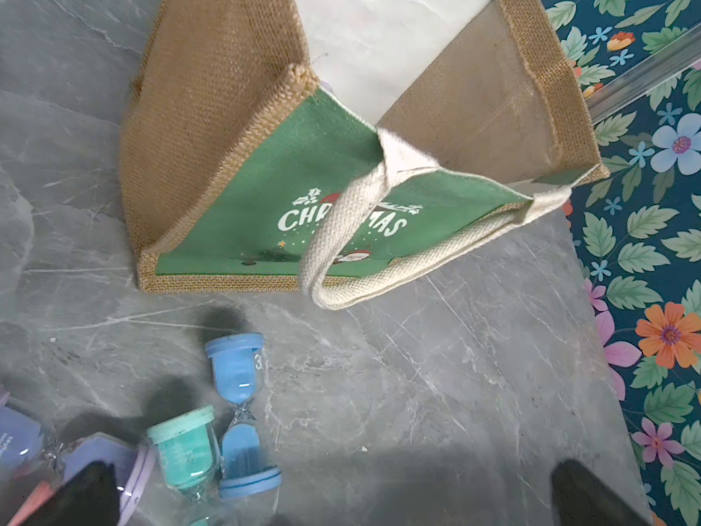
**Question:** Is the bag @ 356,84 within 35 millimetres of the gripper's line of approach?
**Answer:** yes

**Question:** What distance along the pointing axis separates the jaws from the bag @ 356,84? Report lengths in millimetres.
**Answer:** 394 millimetres

